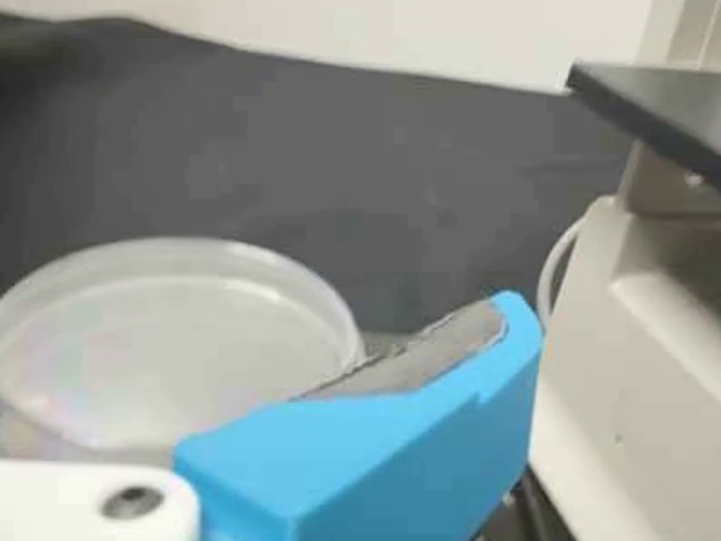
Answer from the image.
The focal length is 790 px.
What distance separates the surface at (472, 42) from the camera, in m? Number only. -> 0.843
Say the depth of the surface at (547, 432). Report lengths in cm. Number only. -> 35.6
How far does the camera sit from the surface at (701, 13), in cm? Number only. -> 32.4
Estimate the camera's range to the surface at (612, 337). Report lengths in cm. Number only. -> 32.0
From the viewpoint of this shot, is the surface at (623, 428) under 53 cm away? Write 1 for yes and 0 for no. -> 1
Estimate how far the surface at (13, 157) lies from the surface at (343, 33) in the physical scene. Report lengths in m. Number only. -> 0.393
